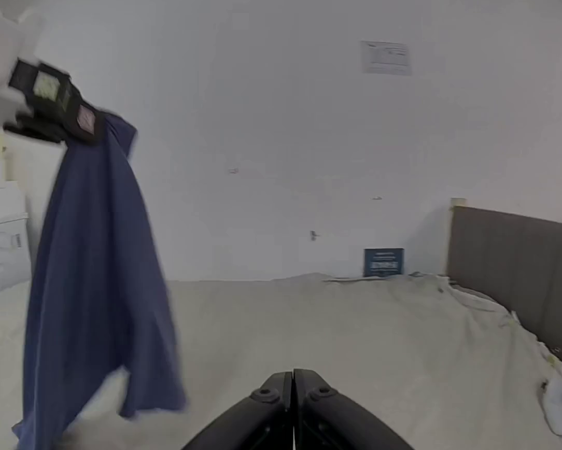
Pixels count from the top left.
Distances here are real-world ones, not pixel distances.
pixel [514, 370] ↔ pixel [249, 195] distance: 110.4 cm
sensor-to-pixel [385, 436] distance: 5.7 cm
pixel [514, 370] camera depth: 41.4 cm
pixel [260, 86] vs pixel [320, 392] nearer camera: Pixel [320, 392]
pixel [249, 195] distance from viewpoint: 124.7 cm
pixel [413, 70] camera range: 111.5 cm
